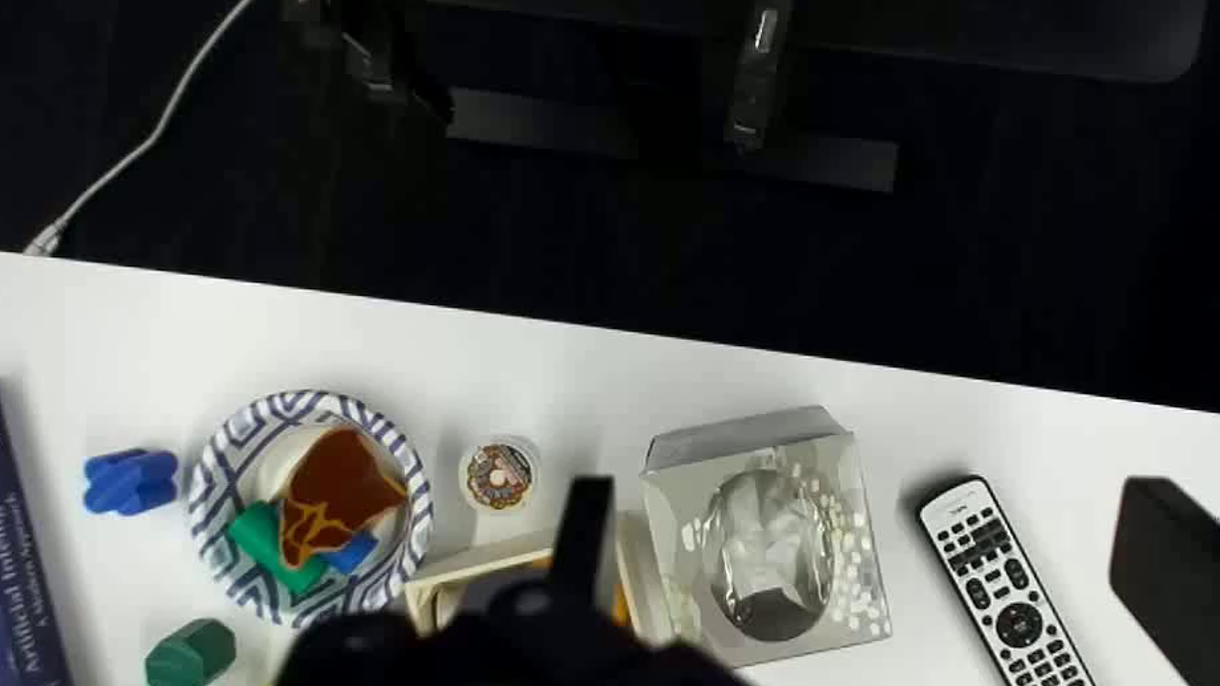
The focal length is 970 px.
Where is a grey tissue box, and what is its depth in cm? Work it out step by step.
Position in the image: (683, 523)
Endpoints: (656, 560), (871, 516)
Span in the image = √((871 - 656)² + (560 - 516)²) = 219 px
Real span ≈ 11.4 cm
Distance from the camera = focal length × real span / span in the image = 970 × 11.4 / 219 = 50.5 cm
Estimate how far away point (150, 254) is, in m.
1.387
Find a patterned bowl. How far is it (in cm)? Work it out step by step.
Position in the image: (209, 502)
Endpoints: (193, 535), (426, 475)
Span in the image = √((426 - 193)² + (535 - 475)²) = 241 px
Real span ≈ 15.2 cm
Distance from the camera = focal length × real span / span in the image = 970 × 15.2 / 241 = 61.2 cm
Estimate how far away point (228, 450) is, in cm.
60.7
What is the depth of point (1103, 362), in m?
1.366
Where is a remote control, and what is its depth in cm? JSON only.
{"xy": [1018, 601], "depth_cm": 60.3}
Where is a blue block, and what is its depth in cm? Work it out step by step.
Position in the image: (129, 482)
Endpoints: (128, 517), (130, 450)
Span in the image = √((130 - 128)² + (517 - 450)²) = 67 px
Real span ≈ 4.1 cm
Distance from the camera = focal length × real span / span in the image = 970 × 4.1 / 67 = 59.4 cm
